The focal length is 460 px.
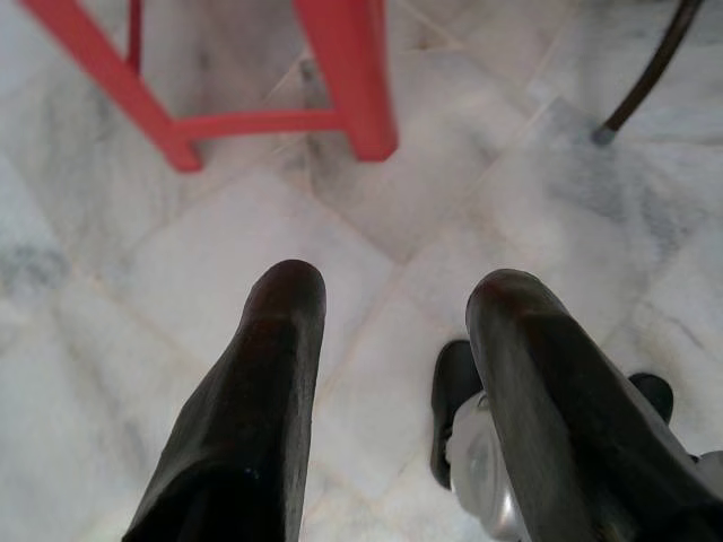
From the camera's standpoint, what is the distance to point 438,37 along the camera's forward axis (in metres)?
0.683

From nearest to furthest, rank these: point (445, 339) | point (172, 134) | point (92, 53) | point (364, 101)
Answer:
point (92, 53), point (364, 101), point (172, 134), point (445, 339)

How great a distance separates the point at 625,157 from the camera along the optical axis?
0.650 metres

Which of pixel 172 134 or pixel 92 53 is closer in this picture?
pixel 92 53

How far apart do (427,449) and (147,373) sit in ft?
1.367

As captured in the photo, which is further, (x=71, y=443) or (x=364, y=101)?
(x=71, y=443)

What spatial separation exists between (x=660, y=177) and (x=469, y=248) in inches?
11.46

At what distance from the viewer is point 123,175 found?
2.284 feet

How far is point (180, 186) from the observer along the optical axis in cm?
68.7

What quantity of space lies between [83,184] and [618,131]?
80.6cm

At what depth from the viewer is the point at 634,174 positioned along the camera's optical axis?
2.123ft

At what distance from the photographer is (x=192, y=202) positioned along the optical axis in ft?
2.243

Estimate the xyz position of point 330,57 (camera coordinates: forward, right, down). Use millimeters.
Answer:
(426, -31, -201)

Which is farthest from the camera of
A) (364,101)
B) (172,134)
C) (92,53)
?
(172,134)

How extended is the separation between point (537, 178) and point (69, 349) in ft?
2.406

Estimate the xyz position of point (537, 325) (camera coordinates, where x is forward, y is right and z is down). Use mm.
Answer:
(76, 29, 9)

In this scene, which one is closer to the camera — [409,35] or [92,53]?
[92,53]

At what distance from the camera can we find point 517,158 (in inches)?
25.95

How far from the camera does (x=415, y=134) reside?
67.0cm

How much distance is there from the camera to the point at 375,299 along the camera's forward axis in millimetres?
650

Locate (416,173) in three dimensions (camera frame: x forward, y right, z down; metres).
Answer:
(0.665, 0.077, -0.143)

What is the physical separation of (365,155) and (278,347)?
1.978 ft

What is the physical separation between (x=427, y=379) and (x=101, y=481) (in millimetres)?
495
